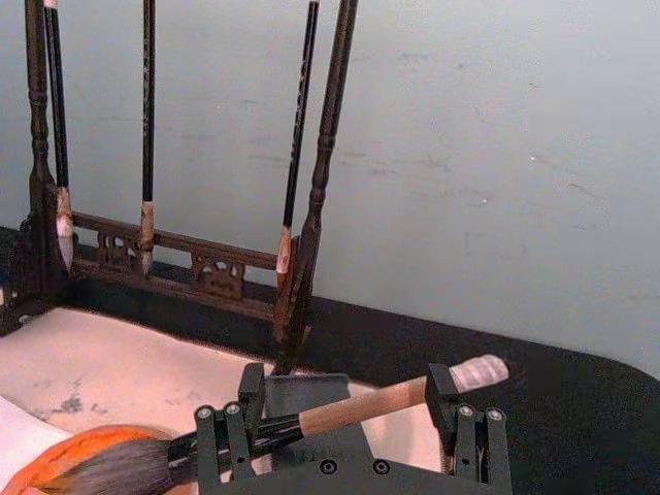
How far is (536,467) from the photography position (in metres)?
0.303

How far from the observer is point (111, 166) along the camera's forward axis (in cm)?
52.5

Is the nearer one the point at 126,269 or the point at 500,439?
the point at 500,439

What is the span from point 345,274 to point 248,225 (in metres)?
0.137

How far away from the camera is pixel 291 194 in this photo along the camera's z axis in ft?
0.993

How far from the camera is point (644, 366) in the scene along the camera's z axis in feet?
1.525

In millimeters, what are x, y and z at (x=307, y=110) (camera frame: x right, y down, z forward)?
(-22, -153, 452)

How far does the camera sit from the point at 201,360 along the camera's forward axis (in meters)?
0.359

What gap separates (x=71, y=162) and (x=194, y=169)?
179 millimetres

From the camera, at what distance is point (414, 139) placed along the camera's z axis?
17.28 inches

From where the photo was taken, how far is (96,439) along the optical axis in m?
0.237

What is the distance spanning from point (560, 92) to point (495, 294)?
22.5 centimetres

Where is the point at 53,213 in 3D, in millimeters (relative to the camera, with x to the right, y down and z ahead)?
(-245, -30, 360)

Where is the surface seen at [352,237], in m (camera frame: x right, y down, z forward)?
(0.029, -0.012, 0.488)

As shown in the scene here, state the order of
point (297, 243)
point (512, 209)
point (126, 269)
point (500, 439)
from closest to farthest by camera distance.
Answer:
point (500, 439), point (297, 243), point (126, 269), point (512, 209)

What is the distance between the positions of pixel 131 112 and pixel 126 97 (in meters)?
0.018

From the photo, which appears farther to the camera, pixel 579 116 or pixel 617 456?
pixel 579 116

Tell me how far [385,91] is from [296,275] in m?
0.234

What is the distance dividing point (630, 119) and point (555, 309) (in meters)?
0.213

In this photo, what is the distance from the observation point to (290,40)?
43.3cm

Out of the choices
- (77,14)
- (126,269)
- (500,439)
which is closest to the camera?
(500,439)

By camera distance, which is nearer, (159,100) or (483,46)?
(483,46)

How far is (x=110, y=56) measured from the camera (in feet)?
1.571
